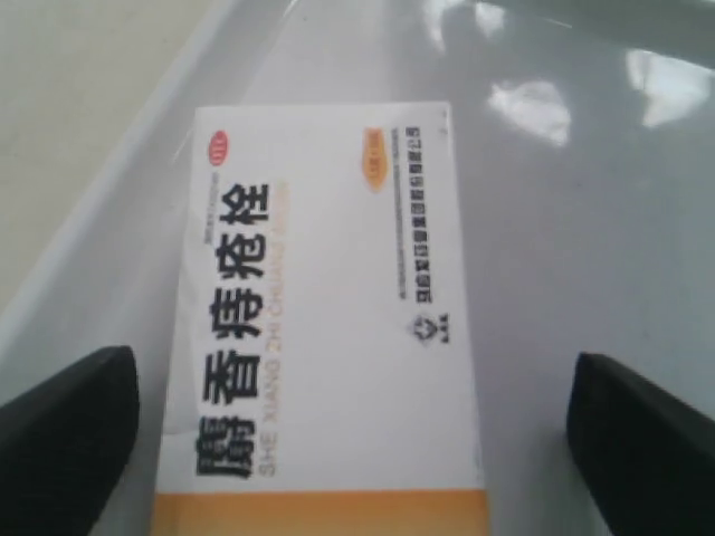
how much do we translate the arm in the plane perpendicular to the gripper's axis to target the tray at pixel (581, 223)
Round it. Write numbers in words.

right six centimetres, then up three centimetres

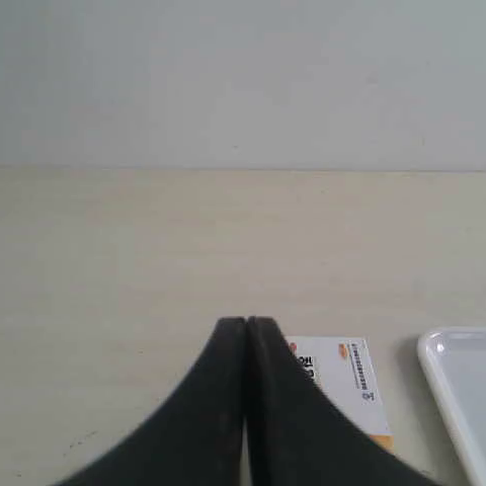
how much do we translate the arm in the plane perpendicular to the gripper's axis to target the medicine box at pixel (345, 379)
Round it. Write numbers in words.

right seven centimetres, then down sixteen centimetres

